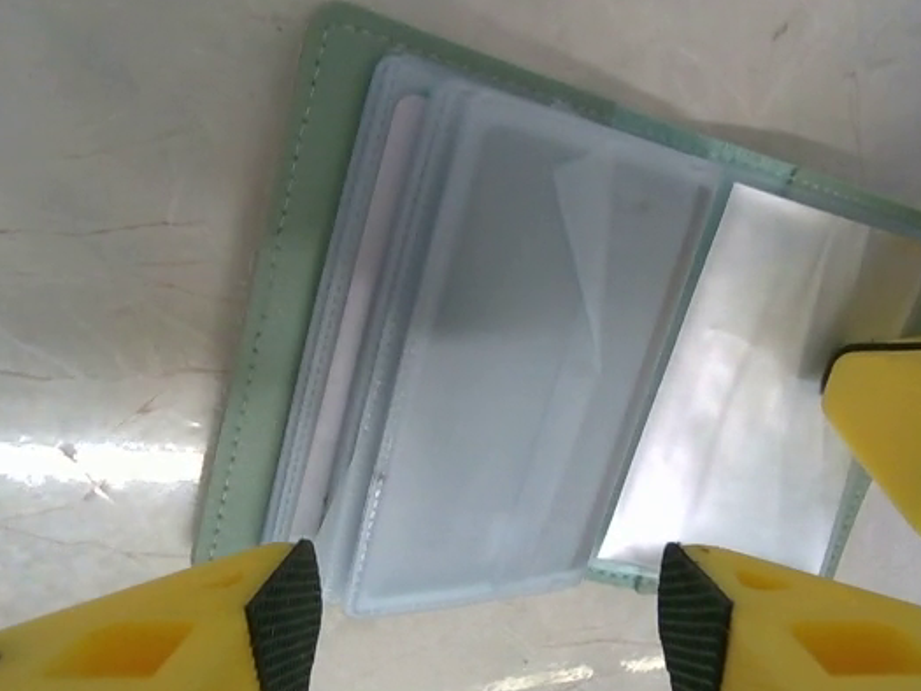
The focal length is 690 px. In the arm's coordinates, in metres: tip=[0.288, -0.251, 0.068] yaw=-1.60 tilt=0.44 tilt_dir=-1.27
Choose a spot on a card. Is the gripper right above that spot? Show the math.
Card: pixel (392, 186)
Going straight down, the gripper lands at: (401, 451)
Gap right in the image ≈ 0.004 m
Gap up in the image ≈ 0.047 m
Image right, in the arm's axes = (cos(yaw), sin(yaw)) = (cos(-1.60), sin(-1.60)) = (-0.029, -1.000)
Image up, in the arm's axes = (-sin(yaw), cos(yaw)) = (1.000, -0.029)
Move = gap right · image right + gap up · image up = 0.004 · (-0.029, -1.000) + 0.047 · (1.000, -0.029) = (0.047, -0.005) m
Target = tip + move = (0.288, -0.251) + (0.047, -0.005) = (0.335, -0.256) m
Length of the move = √(0.047² + (-0.005)²) = 0.047 m
Lined up (within 0.02 m)? 0.047 ≥ 0.02, so no
